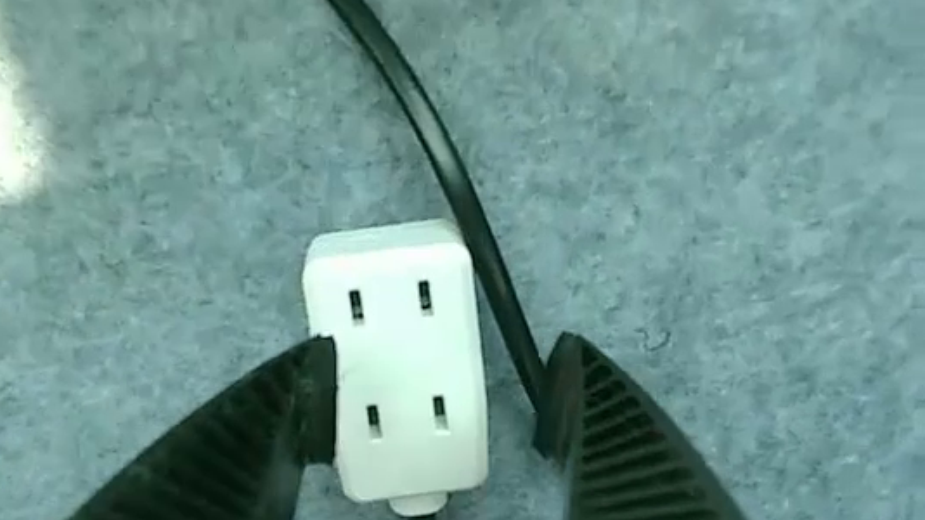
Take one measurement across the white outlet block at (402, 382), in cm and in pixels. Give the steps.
True span ≈ 5.7 cm
Opposite edges: (381, 227), (420, 514)
Apparent span = √((420 − 381)² + (514 − 227)²) = 290 px
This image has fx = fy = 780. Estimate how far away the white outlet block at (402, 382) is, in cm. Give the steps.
Depth = focal length × true span / apparent span = 780 × 5.7 / 290 = 15.3 cm
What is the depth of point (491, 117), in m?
0.159
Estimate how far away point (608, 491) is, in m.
0.094
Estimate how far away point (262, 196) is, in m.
0.159
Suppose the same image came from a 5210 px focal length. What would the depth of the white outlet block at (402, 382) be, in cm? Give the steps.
Depth = focal length × true span / apparent span = 5210 × 5.7 / 290 = 102.4 cm
